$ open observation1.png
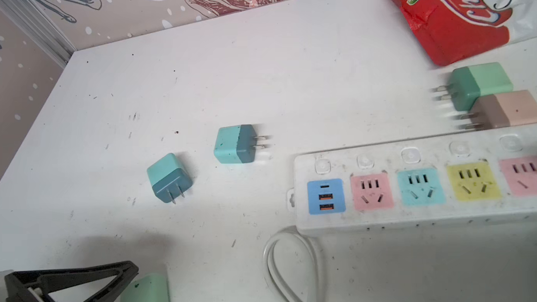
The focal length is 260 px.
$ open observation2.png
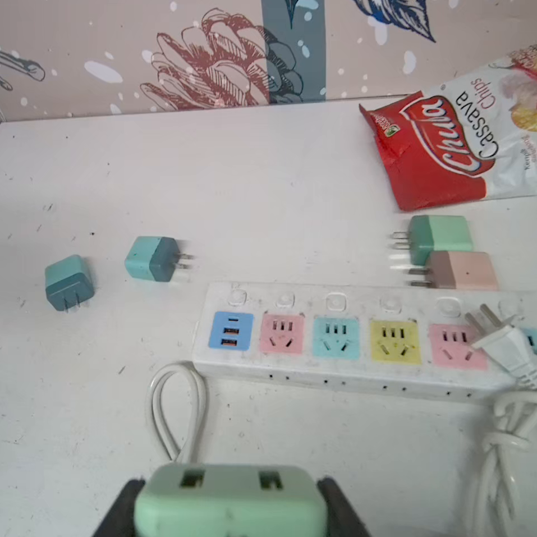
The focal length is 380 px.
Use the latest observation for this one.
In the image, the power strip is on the right.
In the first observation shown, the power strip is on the right.
